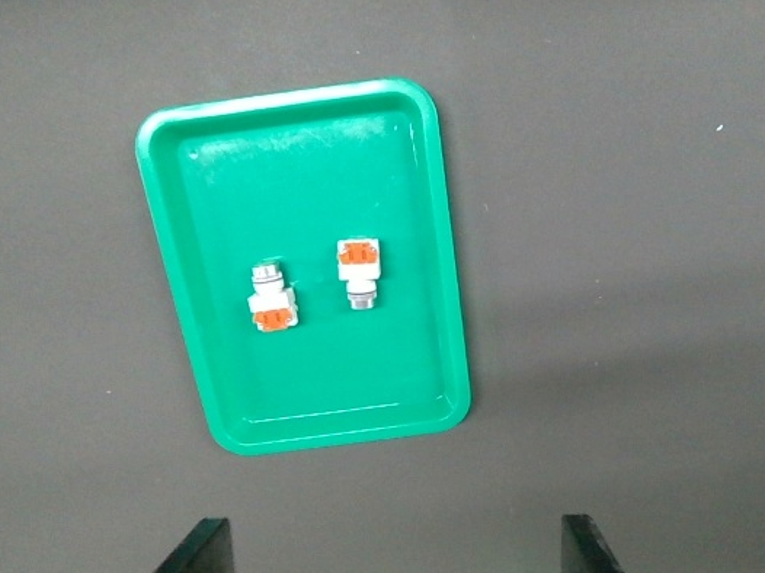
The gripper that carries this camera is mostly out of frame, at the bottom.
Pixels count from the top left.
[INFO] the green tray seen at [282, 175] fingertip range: 437 millimeters.
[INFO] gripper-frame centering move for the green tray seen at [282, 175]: Left: 131 millimeters and up: 183 millimeters.
